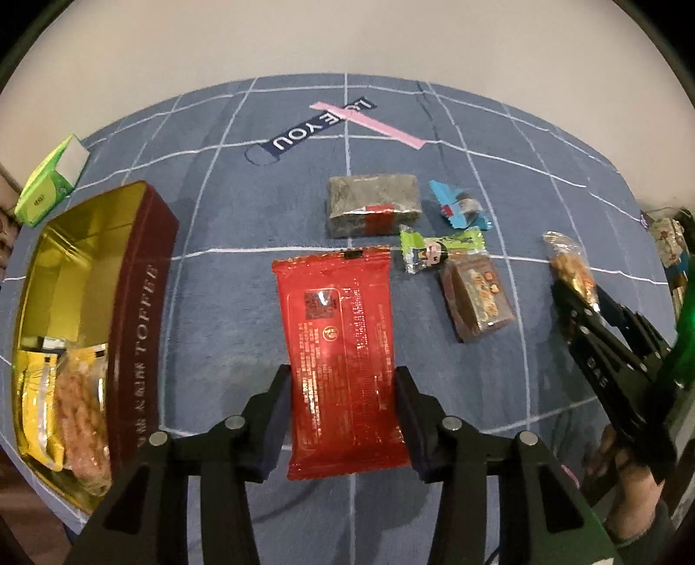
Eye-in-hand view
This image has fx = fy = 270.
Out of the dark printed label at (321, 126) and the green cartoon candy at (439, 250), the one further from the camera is the dark printed label.
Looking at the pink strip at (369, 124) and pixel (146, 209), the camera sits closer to pixel (146, 209).
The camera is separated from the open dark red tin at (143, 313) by 0.135m.
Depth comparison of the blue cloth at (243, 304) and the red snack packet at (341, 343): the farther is the blue cloth.
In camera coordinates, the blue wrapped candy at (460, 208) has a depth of 0.165m.
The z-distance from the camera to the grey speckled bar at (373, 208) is 0.159m.
